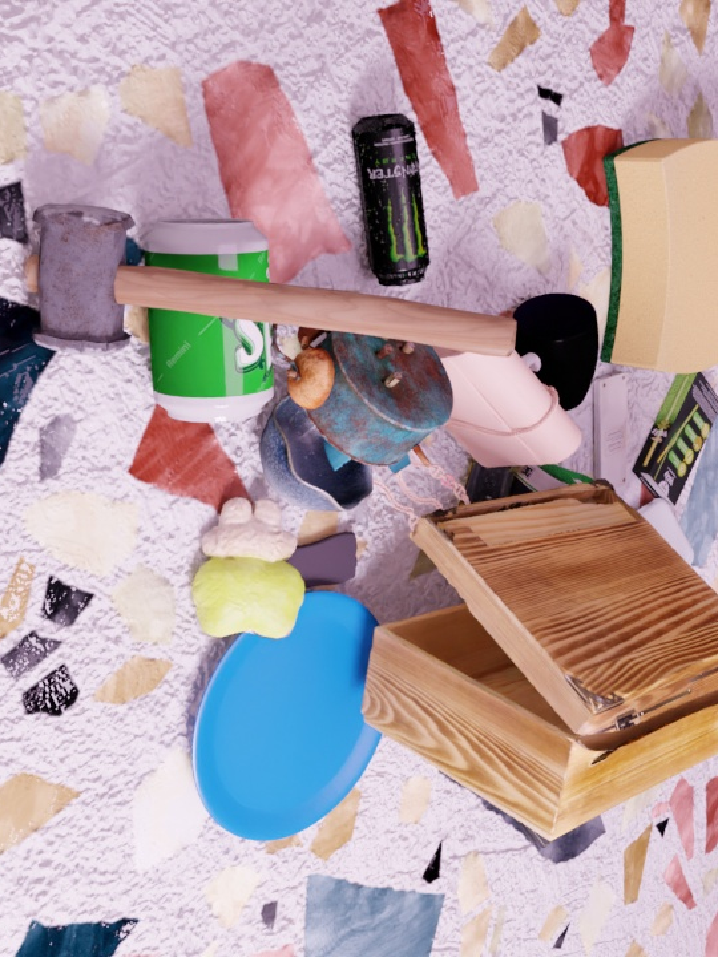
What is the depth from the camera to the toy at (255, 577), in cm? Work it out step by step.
Opposite edges: (245, 497), (245, 633)
True span parallel to the image plane ≈ 11.0 cm
Span in pixels = 633 - 497 = 136 px
Focal length ≈ 1220 px
Distance from the camera = focal length × true span / span in pixels = 1220 × 11.0 / 136 = 98.7 cm
